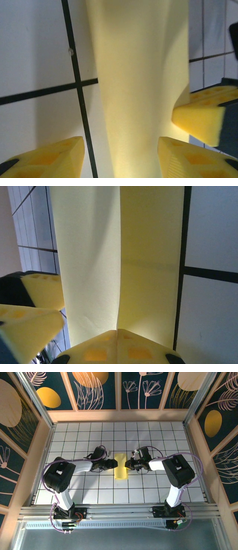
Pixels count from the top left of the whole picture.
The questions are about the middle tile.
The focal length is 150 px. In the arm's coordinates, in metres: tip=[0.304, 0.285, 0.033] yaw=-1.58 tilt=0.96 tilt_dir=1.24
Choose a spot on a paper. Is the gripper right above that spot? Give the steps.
Paper: pixel (89, 256)
Where the gripper would land: (140, 327)
Error right in the image: about -0.044 m
Error up in the image: about 0.048 m
Image right, in the arm's axes = (cos(yaw), sin(yaw)) = (cos(-1.58), sin(-1.58)) = (-0.009, -1.000)
Image up, in the arm's axes = (-sin(yaw), cos(yaw)) = (1.000, -0.009)
Move = error right * image right + error up * image up = -0.044 * (-0.009, -1.000) + 0.048 * (1.000, -0.009) = (0.048, 0.044) m
Target = tip + move = (0.304, 0.285) + (0.048, 0.044) = (0.352, 0.329) m
Distance to move = sqrt(0.048^2 + 0.044^2) = 0.065 m
Lined up (within 0.02 m)? 0.065 >= 0.02, so no
